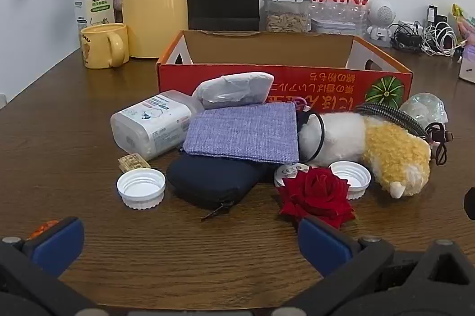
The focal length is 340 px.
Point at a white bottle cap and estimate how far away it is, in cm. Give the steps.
Pixel: (141, 187)
Endpoints: (116, 188), (165, 188)
Size in the image = 165 - 116 = 49 px
Physical size ≈ 4.2 cm
Distance = focal length * physical size / size in the image = 340 * 4.2 / 49 = 29.1 cm
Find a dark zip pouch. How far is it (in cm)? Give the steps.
Pixel: (217, 180)
Endpoints: (197, 155), (242, 198)
Size in the image = sqrt((242 - 197)^2 + (198 - 155)^2) = 62 px
Physical size ≈ 5.3 cm
Distance = focal length * physical size / size in the image = 340 * 5.3 / 62 = 29.1 cm
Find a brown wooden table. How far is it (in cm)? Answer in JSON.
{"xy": [23, 151], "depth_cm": 37.5}
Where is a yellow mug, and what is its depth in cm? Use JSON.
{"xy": [104, 45], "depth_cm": 62.5}
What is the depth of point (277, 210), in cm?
27.2
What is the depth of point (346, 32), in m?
0.752
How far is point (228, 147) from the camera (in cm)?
28.5
